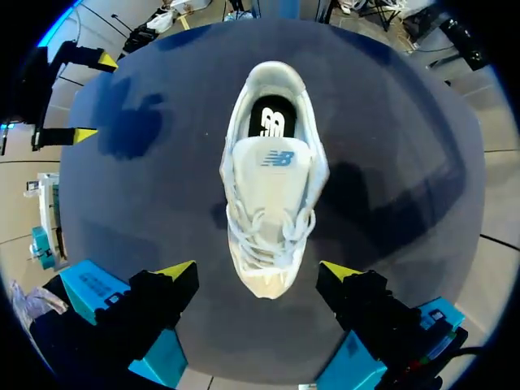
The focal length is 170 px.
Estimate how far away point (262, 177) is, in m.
0.148
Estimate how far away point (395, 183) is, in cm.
22.5
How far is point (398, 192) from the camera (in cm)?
22.5
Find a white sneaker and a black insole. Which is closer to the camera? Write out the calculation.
White sneaker: at (273, 166), depth ≈ 14.3 cm
Black insole: at (273, 114), depth ≈ 19.9 cm
Depths: 14.3 < 19.9
Closer: white sneaker
